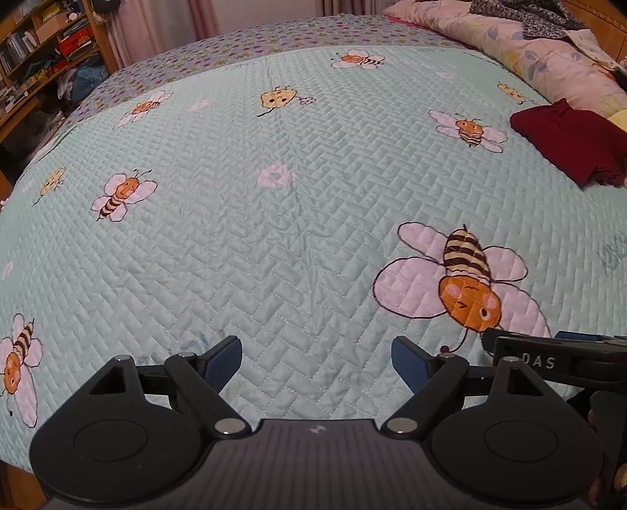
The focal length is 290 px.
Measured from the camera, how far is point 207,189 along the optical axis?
357 millimetres

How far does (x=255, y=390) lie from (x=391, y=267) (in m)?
0.165

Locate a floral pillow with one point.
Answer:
(529, 51)

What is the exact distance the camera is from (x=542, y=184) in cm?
32.6

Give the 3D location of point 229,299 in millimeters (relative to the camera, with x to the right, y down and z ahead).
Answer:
(-83, 27, 268)

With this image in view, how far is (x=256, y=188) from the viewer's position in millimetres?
348

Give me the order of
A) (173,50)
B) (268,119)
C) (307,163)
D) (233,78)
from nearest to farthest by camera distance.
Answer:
(307,163)
(268,119)
(233,78)
(173,50)

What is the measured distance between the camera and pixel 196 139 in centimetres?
44.0

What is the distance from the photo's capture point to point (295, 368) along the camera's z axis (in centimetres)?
23.0

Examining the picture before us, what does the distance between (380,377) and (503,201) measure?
0.267 meters

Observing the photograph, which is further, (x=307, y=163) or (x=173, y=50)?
(x=173, y=50)

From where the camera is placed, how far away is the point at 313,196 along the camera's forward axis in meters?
0.332

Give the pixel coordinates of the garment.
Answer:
(568, 145)

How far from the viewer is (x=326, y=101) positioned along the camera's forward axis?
46.9 centimetres

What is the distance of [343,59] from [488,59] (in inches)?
21.12

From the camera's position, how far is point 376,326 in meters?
0.244

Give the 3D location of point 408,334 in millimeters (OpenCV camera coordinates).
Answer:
(77, 54, 237)

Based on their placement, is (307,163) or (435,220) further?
(307,163)

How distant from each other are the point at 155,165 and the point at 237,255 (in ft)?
0.885
